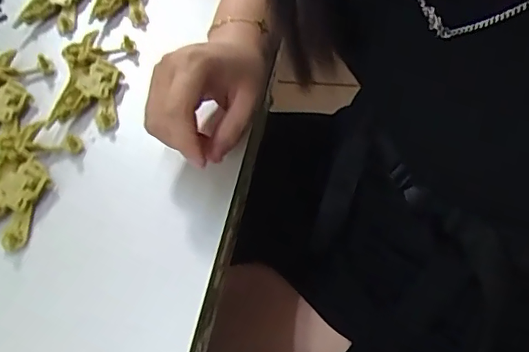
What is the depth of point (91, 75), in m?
0.402
